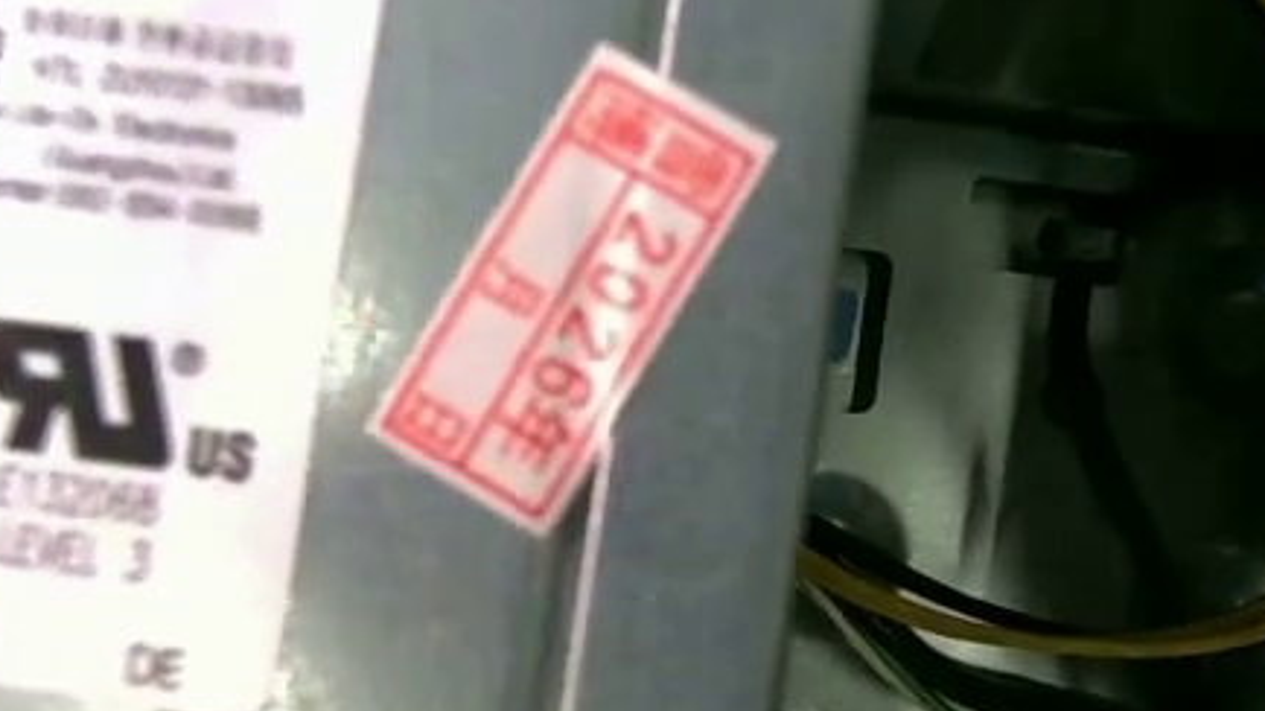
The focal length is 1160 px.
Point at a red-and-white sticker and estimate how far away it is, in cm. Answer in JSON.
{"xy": [633, 185], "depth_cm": 3.8}
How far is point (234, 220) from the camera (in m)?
0.038
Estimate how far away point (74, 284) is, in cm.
3.8
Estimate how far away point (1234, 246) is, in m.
0.192
